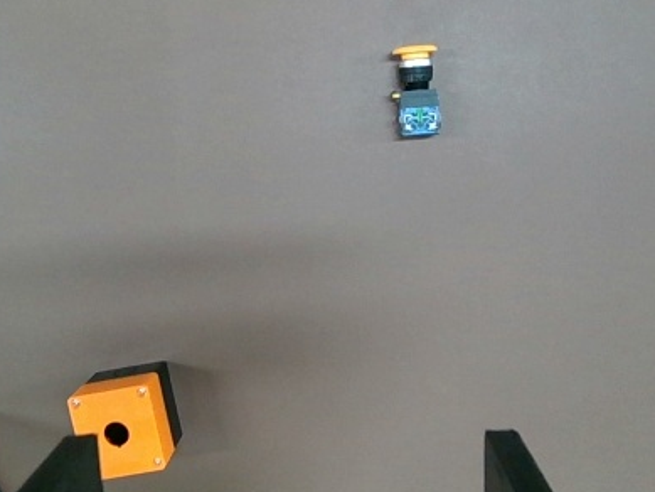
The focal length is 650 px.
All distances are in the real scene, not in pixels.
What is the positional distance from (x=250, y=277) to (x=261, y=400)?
0.119 metres

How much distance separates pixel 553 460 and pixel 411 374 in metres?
0.160

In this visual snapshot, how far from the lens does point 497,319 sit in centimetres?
60.7

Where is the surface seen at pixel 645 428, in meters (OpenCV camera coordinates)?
(0.301, 0.173, 0.620)

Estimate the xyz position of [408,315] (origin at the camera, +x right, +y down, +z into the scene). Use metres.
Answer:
(0.075, 0.064, 0.609)

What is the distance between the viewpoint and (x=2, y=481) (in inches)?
25.43

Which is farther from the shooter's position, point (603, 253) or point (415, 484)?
point (415, 484)

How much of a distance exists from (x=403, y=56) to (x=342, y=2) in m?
0.075

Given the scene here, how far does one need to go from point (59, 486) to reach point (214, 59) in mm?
494

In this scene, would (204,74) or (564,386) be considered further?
(564,386)

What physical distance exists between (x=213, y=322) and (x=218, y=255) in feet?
0.210

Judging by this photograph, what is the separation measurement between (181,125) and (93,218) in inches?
4.68

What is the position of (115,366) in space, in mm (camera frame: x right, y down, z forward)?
(-200, 113, 625)

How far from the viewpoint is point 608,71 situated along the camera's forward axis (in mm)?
565

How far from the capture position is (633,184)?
1.907ft

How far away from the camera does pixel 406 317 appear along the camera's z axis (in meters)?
0.609

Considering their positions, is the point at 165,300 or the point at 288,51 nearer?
the point at 288,51

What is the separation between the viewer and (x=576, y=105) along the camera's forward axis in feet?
1.873

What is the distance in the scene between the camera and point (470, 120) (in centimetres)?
57.6

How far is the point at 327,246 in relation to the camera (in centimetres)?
60.0

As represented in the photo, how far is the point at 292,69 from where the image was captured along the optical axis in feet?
1.880
